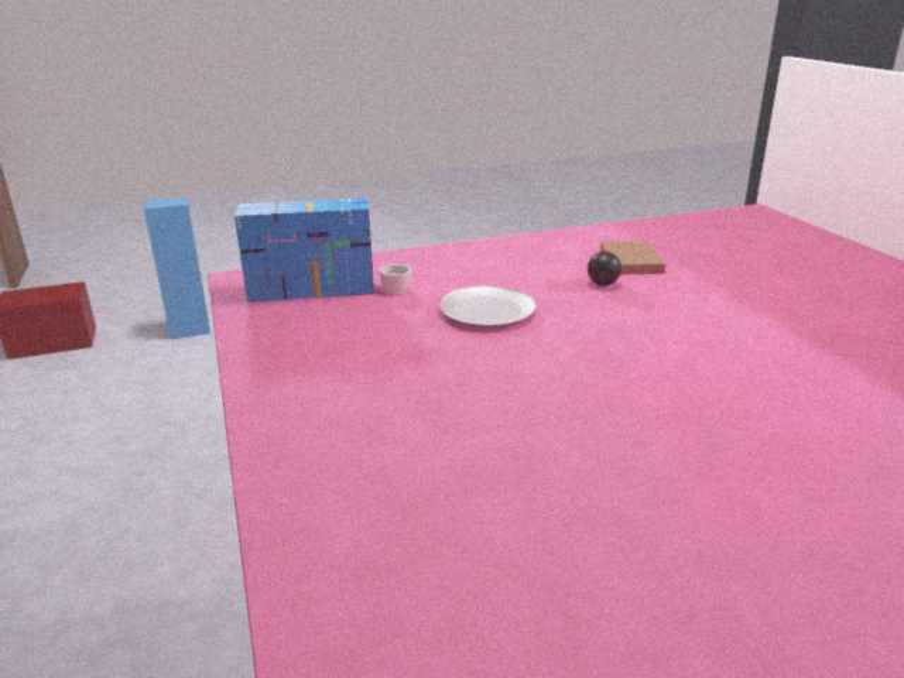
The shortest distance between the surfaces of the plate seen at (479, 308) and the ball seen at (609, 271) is 0.120 m.
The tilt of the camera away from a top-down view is 63 degrees.
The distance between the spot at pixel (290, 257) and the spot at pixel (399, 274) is 0.172 m.
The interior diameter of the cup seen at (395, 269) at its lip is 0.047 m.
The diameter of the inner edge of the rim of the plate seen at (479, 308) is 0.144 m.
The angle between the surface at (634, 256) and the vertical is 90 degrees.
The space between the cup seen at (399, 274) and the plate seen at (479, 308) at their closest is 0.075 m.
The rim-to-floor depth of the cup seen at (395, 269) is 0.030 m.
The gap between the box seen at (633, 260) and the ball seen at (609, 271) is 0.021 m.
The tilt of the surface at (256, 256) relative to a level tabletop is 90 degrees.
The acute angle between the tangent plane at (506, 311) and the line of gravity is 90 degrees.
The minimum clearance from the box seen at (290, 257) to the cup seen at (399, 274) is 0.011 m.
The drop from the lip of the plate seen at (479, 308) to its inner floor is 0.009 m.
